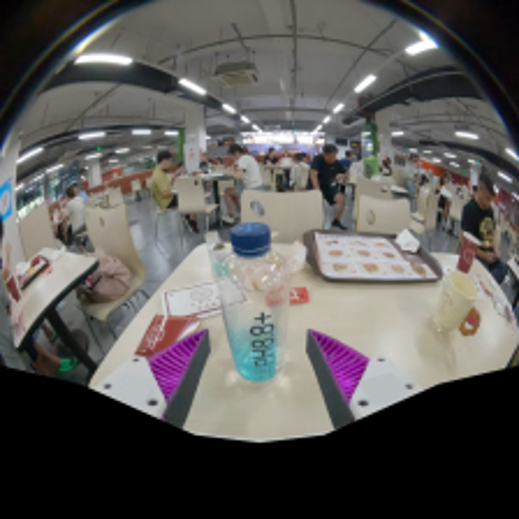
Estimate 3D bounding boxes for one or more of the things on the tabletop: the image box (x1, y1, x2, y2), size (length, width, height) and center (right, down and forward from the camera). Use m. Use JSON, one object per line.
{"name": "clear plastic water bottle", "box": [218, 222, 290, 382], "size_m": [0.057, 0.041, 0.203], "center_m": [-0.002, 0.072, 0.198]}

